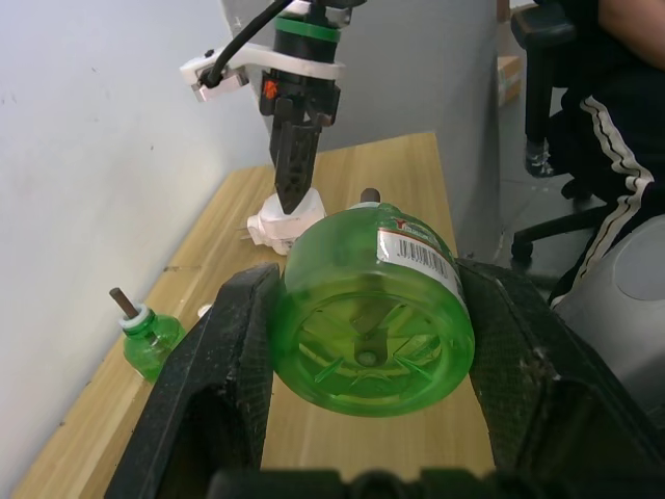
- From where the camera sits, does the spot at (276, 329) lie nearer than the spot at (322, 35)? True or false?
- True.
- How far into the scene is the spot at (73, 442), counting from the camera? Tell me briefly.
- Depth: 27.5 cm.
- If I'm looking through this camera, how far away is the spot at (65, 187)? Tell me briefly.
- Estimated at 32.9 cm.
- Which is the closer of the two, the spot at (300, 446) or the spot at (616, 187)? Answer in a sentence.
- The spot at (300, 446) is closest.
